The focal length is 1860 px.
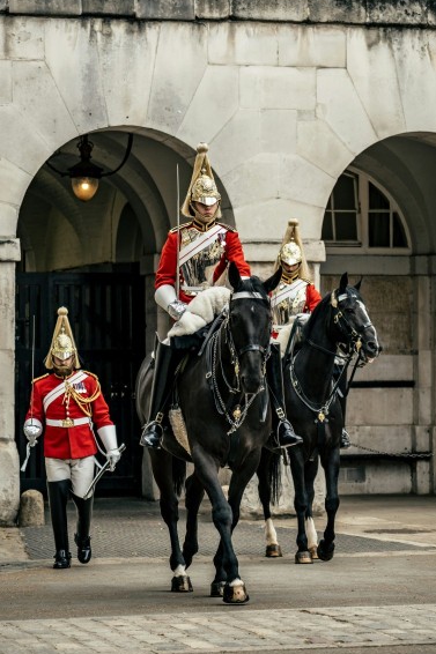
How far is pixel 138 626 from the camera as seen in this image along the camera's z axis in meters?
10.7

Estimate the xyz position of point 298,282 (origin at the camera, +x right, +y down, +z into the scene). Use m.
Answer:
(0.74, -0.41, 16.98)

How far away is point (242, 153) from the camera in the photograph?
18.9m

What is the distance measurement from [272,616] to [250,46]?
29.4 feet

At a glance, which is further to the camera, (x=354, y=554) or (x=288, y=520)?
(x=288, y=520)

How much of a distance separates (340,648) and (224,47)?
9.99 m

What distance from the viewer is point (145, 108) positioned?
18590 mm

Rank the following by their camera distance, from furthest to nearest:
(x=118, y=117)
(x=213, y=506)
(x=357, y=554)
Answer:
(x=118, y=117) → (x=357, y=554) → (x=213, y=506)

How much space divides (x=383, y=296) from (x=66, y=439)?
8.42m

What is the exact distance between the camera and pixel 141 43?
18599 millimetres

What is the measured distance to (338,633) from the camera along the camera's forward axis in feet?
34.1

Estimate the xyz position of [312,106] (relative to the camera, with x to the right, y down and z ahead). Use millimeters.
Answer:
(976, -2267, 19086)

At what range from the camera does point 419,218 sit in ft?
73.8

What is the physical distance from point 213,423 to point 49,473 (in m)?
2.84

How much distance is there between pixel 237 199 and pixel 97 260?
19.5 ft

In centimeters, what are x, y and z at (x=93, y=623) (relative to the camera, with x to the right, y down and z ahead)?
(-73, 174, 1090)

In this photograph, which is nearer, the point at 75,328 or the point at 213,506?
the point at 213,506

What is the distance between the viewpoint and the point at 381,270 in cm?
2263

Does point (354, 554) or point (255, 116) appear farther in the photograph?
point (255, 116)

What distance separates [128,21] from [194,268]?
5817 mm

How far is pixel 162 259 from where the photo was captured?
13.5 metres

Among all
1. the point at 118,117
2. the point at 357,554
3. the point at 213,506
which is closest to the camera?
the point at 213,506

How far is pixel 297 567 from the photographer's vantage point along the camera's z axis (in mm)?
14542
